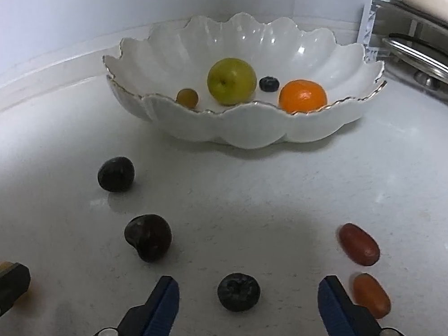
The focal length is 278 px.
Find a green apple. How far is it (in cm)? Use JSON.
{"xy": [231, 81], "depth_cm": 23.9}
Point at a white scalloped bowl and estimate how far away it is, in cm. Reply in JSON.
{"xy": [245, 130], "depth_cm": 17.8}
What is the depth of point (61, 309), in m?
0.135
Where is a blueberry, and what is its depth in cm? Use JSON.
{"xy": [239, 291], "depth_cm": 14.0}
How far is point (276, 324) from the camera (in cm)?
14.2
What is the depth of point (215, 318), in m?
0.142
